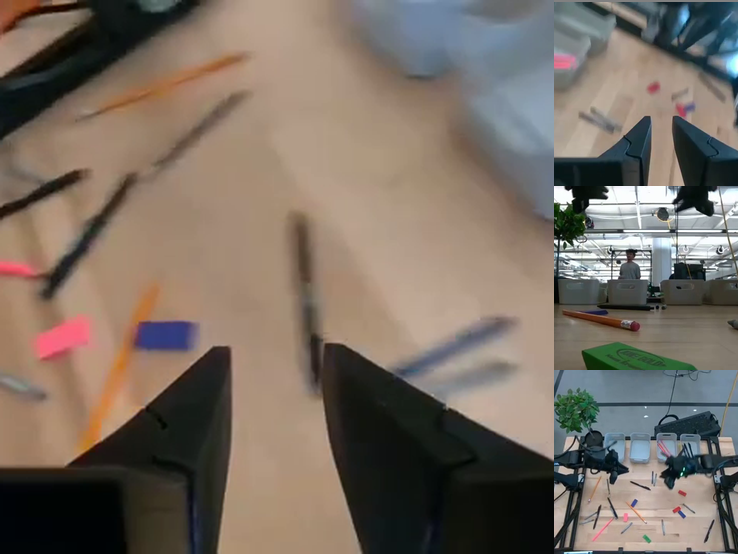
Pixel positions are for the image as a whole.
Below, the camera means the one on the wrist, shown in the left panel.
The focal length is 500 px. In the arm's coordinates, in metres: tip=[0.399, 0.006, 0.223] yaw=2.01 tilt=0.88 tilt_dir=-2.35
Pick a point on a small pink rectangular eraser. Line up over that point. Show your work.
Small pink rectangular eraser: at (58, 337)
Going straight down, the gripper lands at: (387, 463)
Gap right in the picture: about -0.256 m
Gap up in the picture: about 0.108 m
Picture right, in the arm's axes = (cos(yaw), sin(yaw)) = (cos(2.01), sin(2.01)) = (-0.425, 0.905)
Picture up, in the arm's axes = (-sin(yaw), cos(yaw)) = (-0.905, -0.425)
Move = gap right * picture right + gap up * picture up = -0.256 * (-0.425, 0.905) + 0.108 * (-0.905, -0.425) = (0.011, -0.278) m
Target = tip + move = (0.399, 0.006) + (0.011, -0.278) = (0.410, -0.272) m
Distance to move = sqrt(0.011^2 + (-0.278)^2) = 0.278 m
Lined up before the move (within 0.02 m)? 0.278 >= 0.02, so no
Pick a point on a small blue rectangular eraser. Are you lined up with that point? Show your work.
Small blue rectangular eraser: at (165, 334)
Going straight down, the gripper lands at: (387, 463)
Gap right in the picture: about -0.154 m
Gap up in the picture: about 0.099 m
Picture right, in the arm's axes = (cos(yaw), sin(yaw)) = (cos(2.01), sin(2.01)) = (-0.425, 0.905)
Picture up, in the arm's axes = (-sin(yaw), cos(yaw)) = (-0.905, -0.425)
Move = gap right * picture right + gap up * picture up = -0.154 * (-0.425, 0.905) + 0.099 * (-0.905, -0.425) = (-0.024, -0.181) m
Target = tip + move = (0.399, 0.006) + (-0.024, -0.181) = (0.375, -0.175) m
Distance to move = sqrt((-0.024)^2 + (-0.181)^2) = 0.183 m
Lined up (within 0.02 m)? 0.183 >= 0.02, so no
